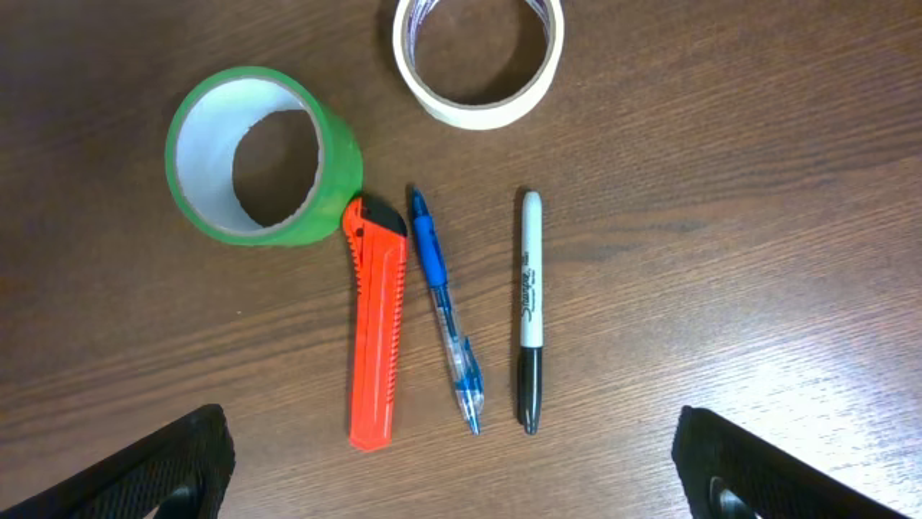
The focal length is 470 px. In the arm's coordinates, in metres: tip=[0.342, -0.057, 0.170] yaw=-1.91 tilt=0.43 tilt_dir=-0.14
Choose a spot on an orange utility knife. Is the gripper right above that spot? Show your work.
Orange utility knife: pixel (372, 222)
Going straight down, the gripper lands at: (486, 315)
Offset right in the picture ~ -0.064 m
Offset up in the picture ~ 0.053 m
Picture right, in the arm's axes = (cos(yaw), sin(yaw)) = (cos(-1.91), sin(-1.91)) = (-0.333, -0.943)
Picture up, in the arm's axes = (-sin(yaw), cos(yaw)) = (0.943, -0.333)
Move = offset right * picture right + offset up * picture up = -0.064 * (-0.333, -0.943) + 0.053 * (0.943, -0.333) = (0.071, 0.043) m
New position = tip + move = (0.342, -0.057) + (0.071, 0.043) = (0.413, -0.014) m
Distance to move = sqrt(0.071**2 + 0.043**2) = 0.083 m
Lined up (within 0.02 m)? 0.083 >= 0.02, so no
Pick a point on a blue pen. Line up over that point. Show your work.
Blue pen: pixel (463, 362)
Going straight down, the gripper lands at: (486, 315)
Offset right in the picture ~ -0.014 m
Offset up in the picture ~ -0.027 m
Picture right, in the arm's axes = (cos(yaw), sin(yaw)) = (cos(-1.91), sin(-1.91)) = (-0.333, -0.943)
Picture up, in the arm's axes = (-sin(yaw), cos(yaw)) = (0.943, -0.333)
Move = offset right * picture right + offset up * picture up = -0.014 * (-0.333, -0.943) + (-0.027) * (0.943, -0.333) = (-0.021, 0.022) m
New position = tip + move = (0.342, -0.057) + (-0.021, 0.022) = (0.321, -0.035) m
Distance to move = sqrt((-0.021)**2 + 0.022**2) = 0.030 m
Lined up before moving (within 0.02 m)? 0.030 >= 0.02, so no
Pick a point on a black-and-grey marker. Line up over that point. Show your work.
Black-and-grey marker: pixel (533, 310)
Going straight down, the gripper lands at: (486, 315)
Offset right in the picture ~ 0.026 m
Offset up in the picture ~ 0.004 m
Picture right, in the arm's axes = (cos(yaw), sin(yaw)) = (cos(-1.91), sin(-1.91)) = (-0.333, -0.943)
Picture up, in the arm's axes = (-sin(yaw), cos(yaw)) = (0.943, -0.333)
Move = offset right * picture right + offset up * picture up = 0.026 * (-0.333, -0.943) + 0.004 * (0.943, -0.333) = (-0.005, -0.026) m
New position = tip + move = (0.342, -0.057) + (-0.005, -0.026) = (0.337, -0.083) m
Distance to move = sqrt((-0.005)**2 + (-0.026)**2) = 0.026 m
Lined up before moving (within 0.02 m)? 0.026 >= 0.02, so no
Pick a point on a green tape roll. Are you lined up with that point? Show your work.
Green tape roll: pixel (248, 92)
Going straight down, the gripper lands at: (486, 315)
Offset right in the picture ~ -0.127 m
Offset up in the picture ~ 0.122 m
Picture right, in the arm's axes = (cos(yaw), sin(yaw)) = (cos(-1.91), sin(-1.91)) = (-0.333, -0.943)
Picture up, in the arm's axes = (-sin(yaw), cos(yaw)) = (0.943, -0.333)
Move = offset right * picture right + offset up * picture up = -0.127 * (-0.333, -0.943) + 0.122 * (0.943, -0.333) = (0.157, 0.079) m
New position = tip + move = (0.342, -0.057) + (0.157, 0.079) = (0.499, 0.022) m
Distance to move = sqrt(0.157**2 + 0.079**2) = 0.176 m
Lined up (within 0.02 m)? 0.176 >= 0.02, so no
